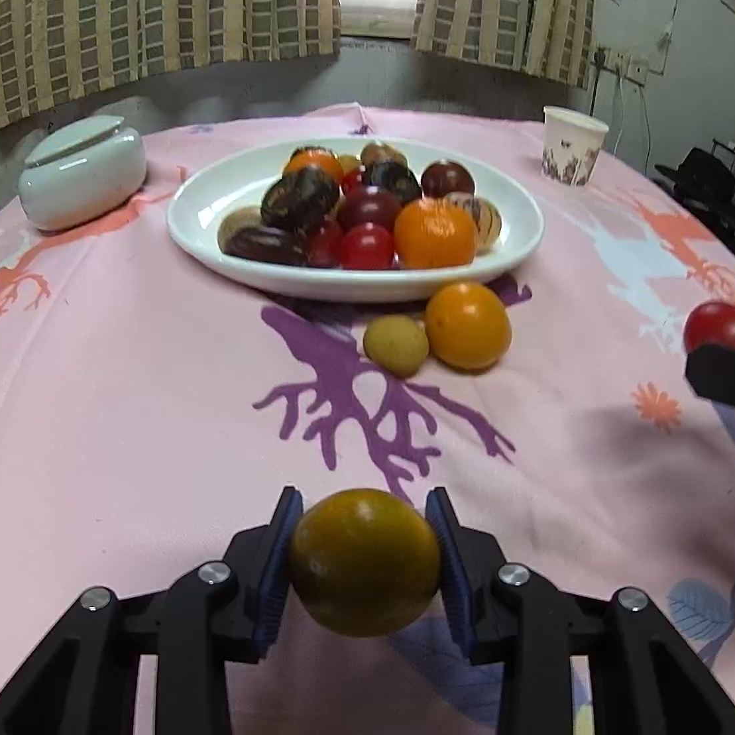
Q: If the greenish-yellow citrus fruit at pixel column 364, row 563 were shoved sideways into the paper cup at pixel column 573, row 145, which side of the greenish-yellow citrus fruit at pixel column 364, row 563 would take the hit, left or right, as the camera sees it?
A: right
Q: Dragging a cursor across the photo from the left edge to the right edge, which would it pass first, the small yellow-green fruit at pixel column 396, row 345 or the white lidded ceramic jar at pixel column 81, row 171?
A: the white lidded ceramic jar
Q: Cutting the print down the middle and keeping only the left piece, would you still have most of the white lidded ceramic jar at pixel column 81, row 171?
A: yes
Q: Suppose a sheet of paper hides the photo's right half. Would most of the paper cup at pixel column 573, row 145 be hidden?
A: yes
Q: If you index the photo as a matrix with rows counted from the top, does the small yellow-green fruit at pixel column 396, row 345 sit in an earlier row than the white lidded ceramic jar at pixel column 81, row 171?
A: no
